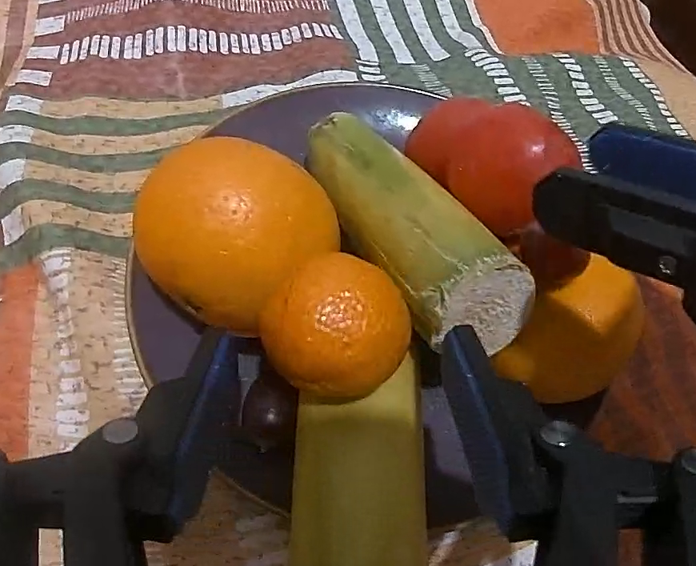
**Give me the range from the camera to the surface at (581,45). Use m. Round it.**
0.30 meters

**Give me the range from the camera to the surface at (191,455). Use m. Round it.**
0.08 meters

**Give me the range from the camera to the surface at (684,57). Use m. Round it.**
1.55 meters

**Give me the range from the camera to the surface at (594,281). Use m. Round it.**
0.15 meters

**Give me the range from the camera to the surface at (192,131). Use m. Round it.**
0.22 meters

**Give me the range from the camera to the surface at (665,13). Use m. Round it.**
1.53 meters

